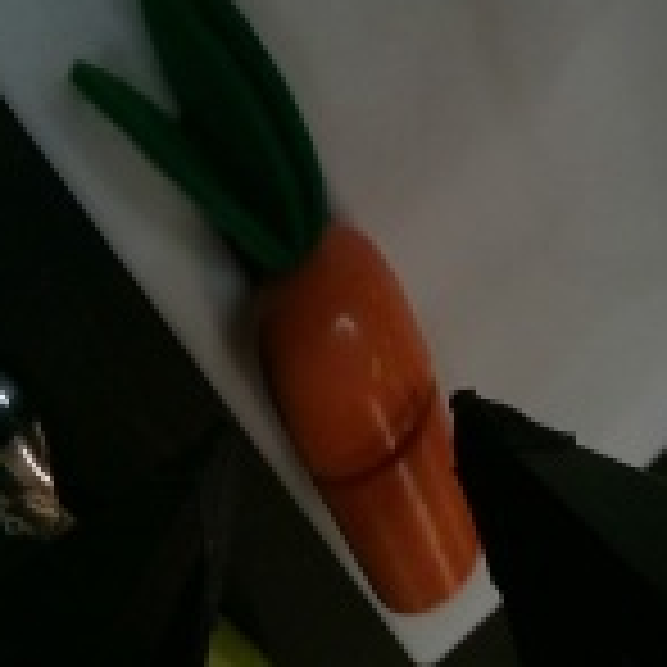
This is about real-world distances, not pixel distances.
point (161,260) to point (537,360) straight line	0.110 meters
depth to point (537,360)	0.206 meters
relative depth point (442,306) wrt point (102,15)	0.052 meters
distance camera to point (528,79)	0.169 meters
